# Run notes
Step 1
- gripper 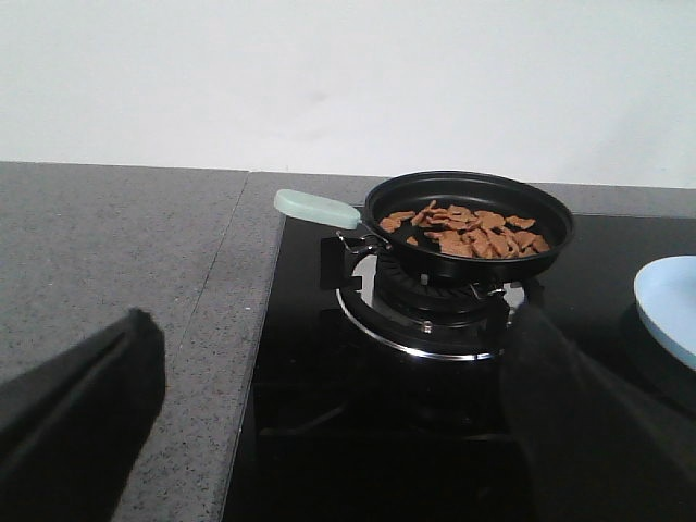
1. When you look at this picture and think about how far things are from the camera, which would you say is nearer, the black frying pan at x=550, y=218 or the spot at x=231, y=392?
spot at x=231, y=392
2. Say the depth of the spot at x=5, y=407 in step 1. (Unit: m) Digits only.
0.068
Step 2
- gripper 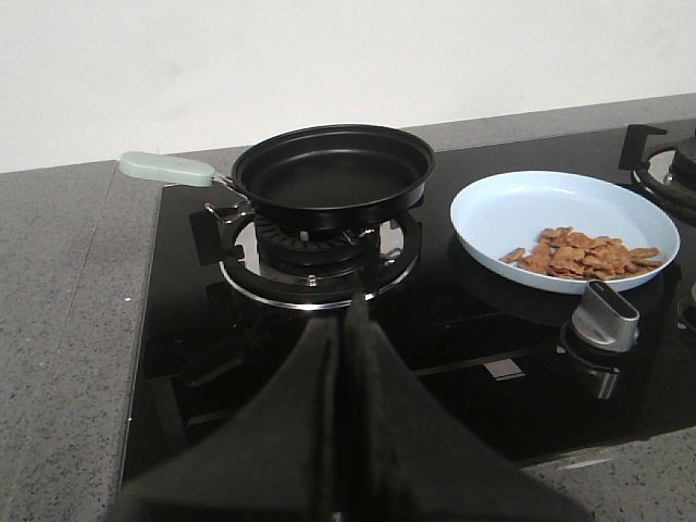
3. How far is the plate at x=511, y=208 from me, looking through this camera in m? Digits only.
0.518
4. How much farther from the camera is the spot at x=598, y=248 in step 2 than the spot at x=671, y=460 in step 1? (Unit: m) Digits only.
0.374
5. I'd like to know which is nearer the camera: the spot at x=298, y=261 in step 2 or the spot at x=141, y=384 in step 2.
spot at x=141, y=384 in step 2
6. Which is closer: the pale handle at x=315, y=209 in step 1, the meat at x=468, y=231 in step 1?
pale handle
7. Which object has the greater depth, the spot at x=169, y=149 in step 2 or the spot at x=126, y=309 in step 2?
spot at x=169, y=149 in step 2
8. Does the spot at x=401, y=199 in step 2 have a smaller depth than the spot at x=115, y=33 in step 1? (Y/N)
Y
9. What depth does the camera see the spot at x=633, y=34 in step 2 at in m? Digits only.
0.738
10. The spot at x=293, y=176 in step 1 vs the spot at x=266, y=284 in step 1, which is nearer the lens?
spot at x=266, y=284 in step 1
